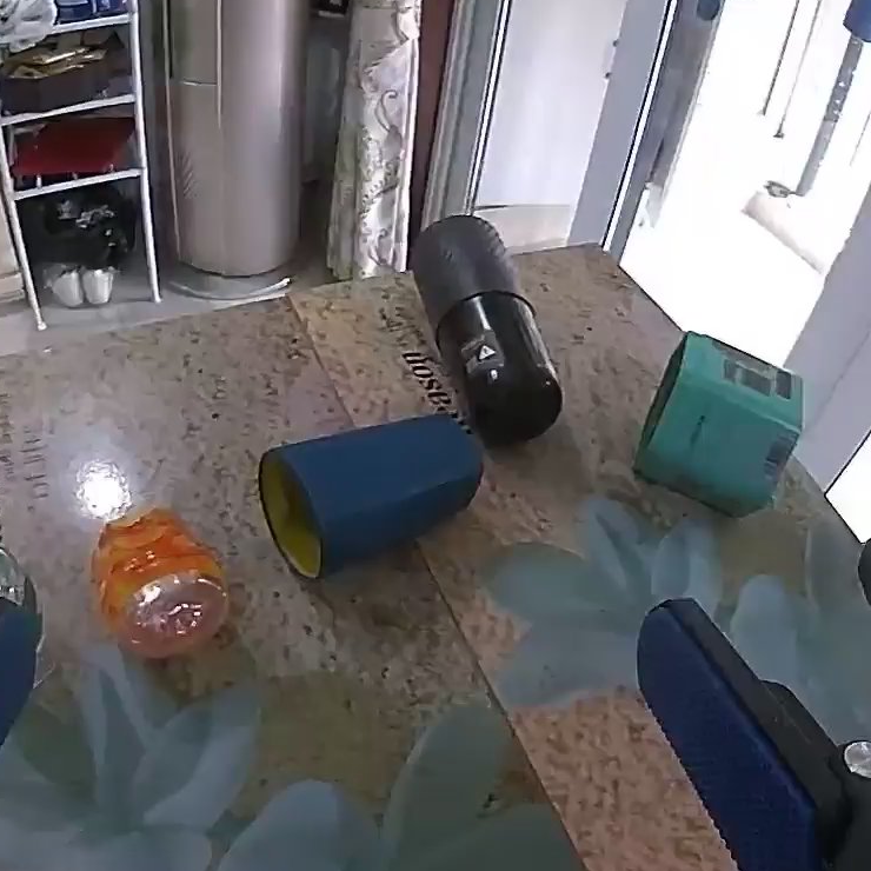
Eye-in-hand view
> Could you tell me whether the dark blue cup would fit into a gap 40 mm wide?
No
